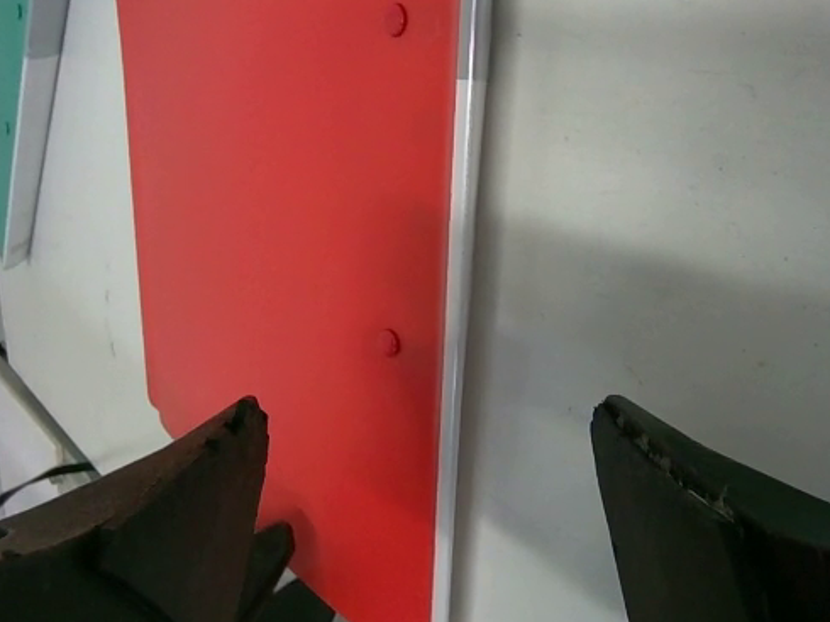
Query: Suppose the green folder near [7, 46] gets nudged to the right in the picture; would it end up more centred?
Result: yes
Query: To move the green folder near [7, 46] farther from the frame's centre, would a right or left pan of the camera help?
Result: right
